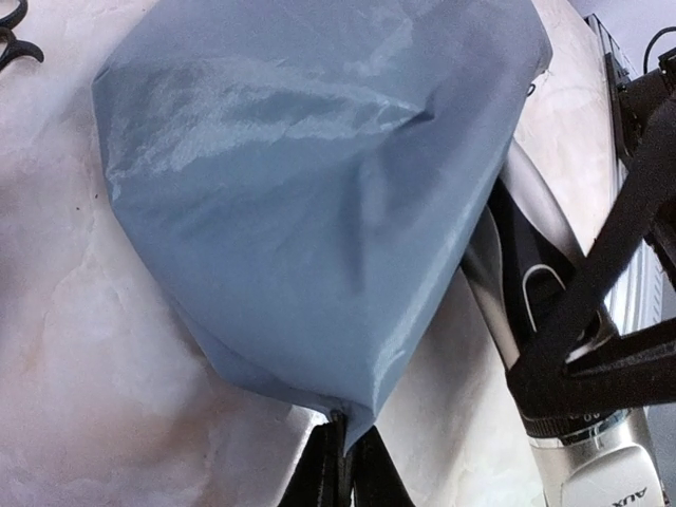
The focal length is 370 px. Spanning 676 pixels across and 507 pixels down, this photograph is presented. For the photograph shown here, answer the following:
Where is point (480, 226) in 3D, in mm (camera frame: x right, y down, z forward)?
(41, -8, 104)

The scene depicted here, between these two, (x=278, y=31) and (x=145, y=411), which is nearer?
(x=145, y=411)

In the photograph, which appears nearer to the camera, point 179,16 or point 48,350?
point 48,350

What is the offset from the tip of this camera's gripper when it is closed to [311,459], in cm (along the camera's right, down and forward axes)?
(-0.7, -0.6, -2.1)

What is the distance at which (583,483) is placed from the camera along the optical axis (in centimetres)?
7.8

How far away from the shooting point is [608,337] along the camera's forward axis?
0.259 feet

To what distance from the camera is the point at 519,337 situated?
0.093m

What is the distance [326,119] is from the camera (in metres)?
0.126

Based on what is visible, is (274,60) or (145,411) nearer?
(145,411)

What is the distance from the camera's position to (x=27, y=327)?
0.081 metres

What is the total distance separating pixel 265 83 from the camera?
0.118 metres

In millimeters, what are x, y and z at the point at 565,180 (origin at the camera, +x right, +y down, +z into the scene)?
(149, -49, 211)

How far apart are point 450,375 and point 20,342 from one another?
15.3cm

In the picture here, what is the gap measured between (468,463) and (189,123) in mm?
170

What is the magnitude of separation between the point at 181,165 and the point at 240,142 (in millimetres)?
20

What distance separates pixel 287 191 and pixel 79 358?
81 mm

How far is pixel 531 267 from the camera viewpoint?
0.093 metres

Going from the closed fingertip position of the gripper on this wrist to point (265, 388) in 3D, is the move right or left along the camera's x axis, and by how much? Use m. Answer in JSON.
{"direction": "left", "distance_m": 0.022}

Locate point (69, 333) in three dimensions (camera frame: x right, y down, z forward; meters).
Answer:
(-0.079, 0.023, 0.087)

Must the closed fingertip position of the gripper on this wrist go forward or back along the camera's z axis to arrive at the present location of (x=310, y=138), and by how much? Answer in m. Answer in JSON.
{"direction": "forward", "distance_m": 0.028}

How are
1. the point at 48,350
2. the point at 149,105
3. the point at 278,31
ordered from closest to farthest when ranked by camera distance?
the point at 48,350 → the point at 149,105 → the point at 278,31

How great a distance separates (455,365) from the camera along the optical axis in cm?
14.3

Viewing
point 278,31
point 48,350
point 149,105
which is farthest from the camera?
point 278,31

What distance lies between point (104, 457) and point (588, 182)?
12.30 inches

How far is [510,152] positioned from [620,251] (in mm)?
52

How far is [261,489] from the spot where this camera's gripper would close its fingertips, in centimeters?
3.7

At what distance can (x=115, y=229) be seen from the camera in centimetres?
9.9
